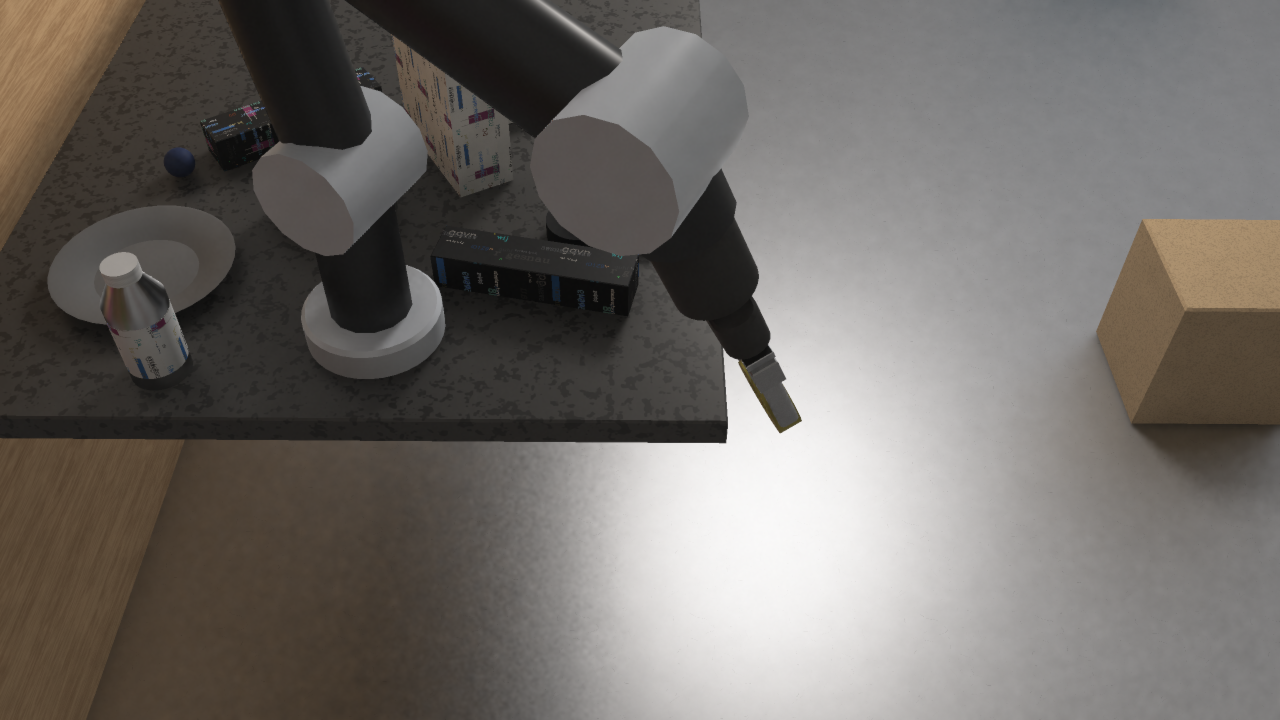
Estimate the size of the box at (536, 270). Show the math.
True size ≈ 19.7 cm
Edges: (431, 254), (637, 286)
Size in the image = √((637 - 431)² + (286 - 254)²) = 208 px
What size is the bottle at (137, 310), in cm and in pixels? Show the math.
True size ≈ 12.9 cm
Edges: (113, 254), (170, 386)
Size in the image = √((170 - 113)² + (386 - 254)²) = 144 px
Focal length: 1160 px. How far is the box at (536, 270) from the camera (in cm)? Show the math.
Depth = focal length · true size / size in the image = 1160 · 19.7 / 208 = 109.9 cm
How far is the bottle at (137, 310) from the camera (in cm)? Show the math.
Depth = focal length · true size / size in the image = 1160 · 12.9 / 144 = 103.9 cm
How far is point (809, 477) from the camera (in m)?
1.929
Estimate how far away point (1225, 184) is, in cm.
248.7
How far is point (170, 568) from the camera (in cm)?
179.4
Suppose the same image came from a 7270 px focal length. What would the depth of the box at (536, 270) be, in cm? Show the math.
Depth = focal length · true size / size in the image = 7270 · 19.7 / 208 = 688.6 cm
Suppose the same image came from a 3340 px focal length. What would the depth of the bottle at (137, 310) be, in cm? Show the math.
Depth = focal length · true size / size in the image = 3340 · 12.9 / 144 = 299.2 cm
